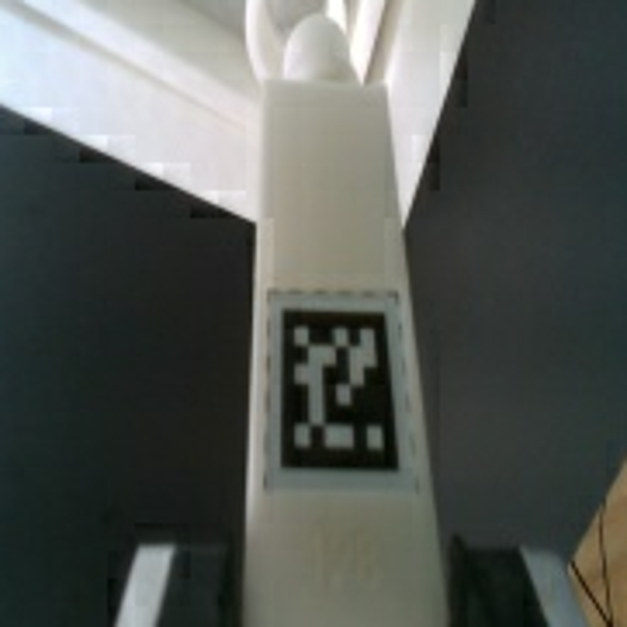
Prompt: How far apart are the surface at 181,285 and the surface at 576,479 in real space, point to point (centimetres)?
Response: 22.1 centimetres.

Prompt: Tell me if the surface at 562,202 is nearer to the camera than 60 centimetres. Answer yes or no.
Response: Yes.

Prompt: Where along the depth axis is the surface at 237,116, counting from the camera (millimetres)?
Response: 192 millimetres.

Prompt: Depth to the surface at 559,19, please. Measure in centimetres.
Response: 21.0 centimetres.

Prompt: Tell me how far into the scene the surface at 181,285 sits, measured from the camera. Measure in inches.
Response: 9.8 inches.

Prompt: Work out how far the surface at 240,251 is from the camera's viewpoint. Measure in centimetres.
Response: 24.3 centimetres.

